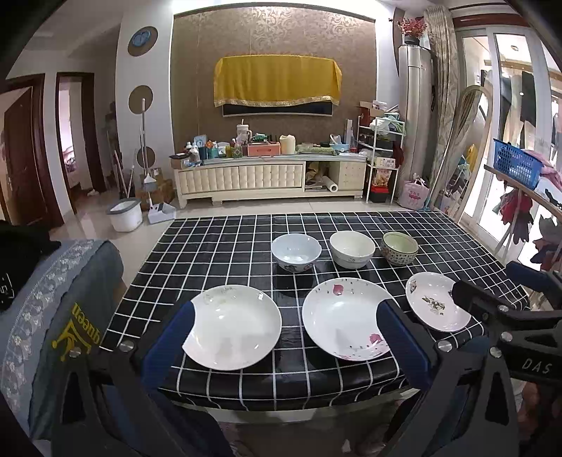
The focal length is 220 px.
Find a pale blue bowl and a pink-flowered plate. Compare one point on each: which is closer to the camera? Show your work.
Pale blue bowl: at (296, 252), depth ≈ 51.0 cm
Pink-flowered plate: at (342, 318), depth ≈ 36.1 cm
Comparison: 36.1 < 51.0
Answer: pink-flowered plate
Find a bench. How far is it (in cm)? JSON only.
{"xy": [224, 246], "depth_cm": 56.4}
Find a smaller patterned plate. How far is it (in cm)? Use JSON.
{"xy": [433, 300], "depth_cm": 37.5}
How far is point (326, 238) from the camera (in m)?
0.602
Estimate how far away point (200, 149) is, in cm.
158.2
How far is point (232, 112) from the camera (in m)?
1.679
